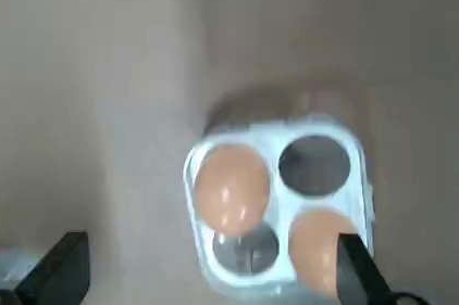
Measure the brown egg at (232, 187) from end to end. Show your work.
Actual size ≈ 5.0 cm
Opposite edges: (219, 233), (245, 145)
Apparent size = √((245 − 219)² + (233 − 145)²) = 92 px
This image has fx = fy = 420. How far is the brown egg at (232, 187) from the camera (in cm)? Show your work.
Depth = focal length × actual size / apparent size = 420 × 5.0 / 92 = 22.8 cm
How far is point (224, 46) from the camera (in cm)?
26.2
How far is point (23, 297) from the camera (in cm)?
10.5
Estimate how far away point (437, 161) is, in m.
0.27
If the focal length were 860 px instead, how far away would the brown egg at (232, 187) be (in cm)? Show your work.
Depth = focal length × actual size / apparent size = 860 × 5.0 / 92 = 46.7 cm
